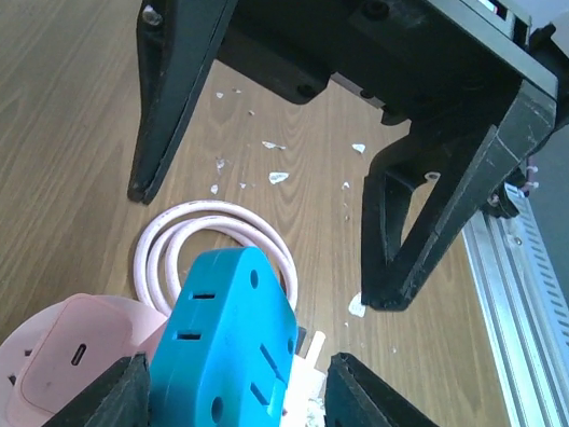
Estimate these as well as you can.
Starting your eye at the plug near <225, 367> in the image and moving it to the pink socket near <53, 367>, does your gaze move left or right?
left
If a plate must go to the left of both the plug near <225, 367> and the pink socket near <53, 367> in the image, which one must it go beside, the plug near <225, 367> or the pink socket near <53, 367>?
the pink socket
